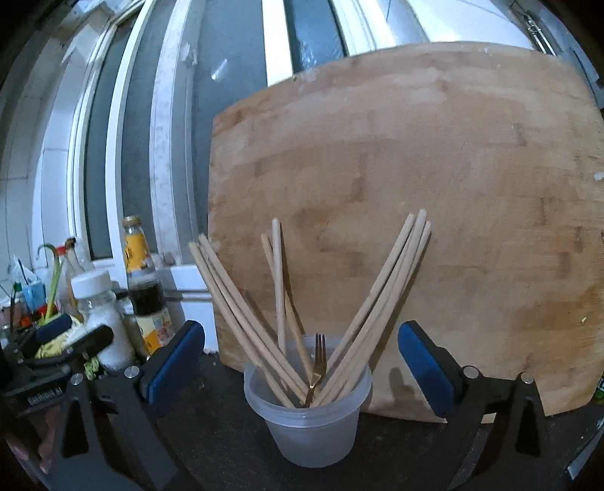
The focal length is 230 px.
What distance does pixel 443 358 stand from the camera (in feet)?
0.231

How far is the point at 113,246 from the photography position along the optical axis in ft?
1.198

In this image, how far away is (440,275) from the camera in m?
0.160

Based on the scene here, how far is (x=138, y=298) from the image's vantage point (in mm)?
275

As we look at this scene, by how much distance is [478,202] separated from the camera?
0.455 feet

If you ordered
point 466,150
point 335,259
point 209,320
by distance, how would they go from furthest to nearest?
point 209,320 > point 335,259 > point 466,150

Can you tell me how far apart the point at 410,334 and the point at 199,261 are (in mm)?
169

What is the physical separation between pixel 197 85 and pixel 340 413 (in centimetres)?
55.8

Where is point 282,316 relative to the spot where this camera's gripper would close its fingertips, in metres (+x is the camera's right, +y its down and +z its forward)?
(-0.018, 0.019, 0.072)

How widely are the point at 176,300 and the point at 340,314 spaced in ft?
0.958

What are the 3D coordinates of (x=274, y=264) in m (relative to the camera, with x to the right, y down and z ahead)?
(-0.026, 0.010, 0.222)

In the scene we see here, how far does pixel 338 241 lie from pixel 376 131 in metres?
0.108

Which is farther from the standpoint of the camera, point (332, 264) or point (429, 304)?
point (332, 264)

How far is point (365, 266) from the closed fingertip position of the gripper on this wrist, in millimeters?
89

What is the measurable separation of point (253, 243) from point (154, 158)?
0.918 ft

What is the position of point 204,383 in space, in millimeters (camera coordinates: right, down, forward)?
(-139, 184, 274)

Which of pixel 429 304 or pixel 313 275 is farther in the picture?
pixel 313 275

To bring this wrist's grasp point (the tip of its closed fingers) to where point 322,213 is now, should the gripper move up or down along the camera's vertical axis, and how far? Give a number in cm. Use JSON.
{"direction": "up", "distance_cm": 7.5}

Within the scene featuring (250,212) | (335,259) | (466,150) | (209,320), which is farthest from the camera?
(209,320)

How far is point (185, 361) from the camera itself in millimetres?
83

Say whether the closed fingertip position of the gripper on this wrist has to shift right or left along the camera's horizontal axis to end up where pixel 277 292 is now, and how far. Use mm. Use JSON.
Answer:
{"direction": "left", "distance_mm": 23}

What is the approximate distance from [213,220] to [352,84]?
0.243m

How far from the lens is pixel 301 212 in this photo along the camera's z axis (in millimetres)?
226

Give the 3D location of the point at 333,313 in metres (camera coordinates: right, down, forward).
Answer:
(0.030, 0.056, 0.214)

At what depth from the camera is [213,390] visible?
0.848 feet

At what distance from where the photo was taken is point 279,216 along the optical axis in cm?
24.0
